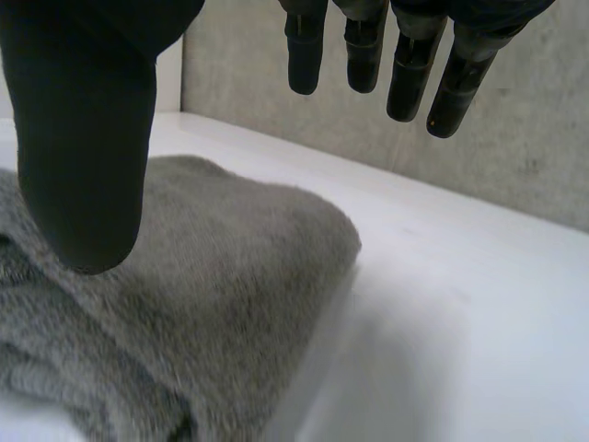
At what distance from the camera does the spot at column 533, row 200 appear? 55.0 centimetres
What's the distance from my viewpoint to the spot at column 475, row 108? 56.5 centimetres
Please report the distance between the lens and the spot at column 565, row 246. 46.5 centimetres
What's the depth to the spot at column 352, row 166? 67.6 centimetres
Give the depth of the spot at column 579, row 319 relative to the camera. 31.4 centimetres
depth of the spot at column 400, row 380 22.9 centimetres
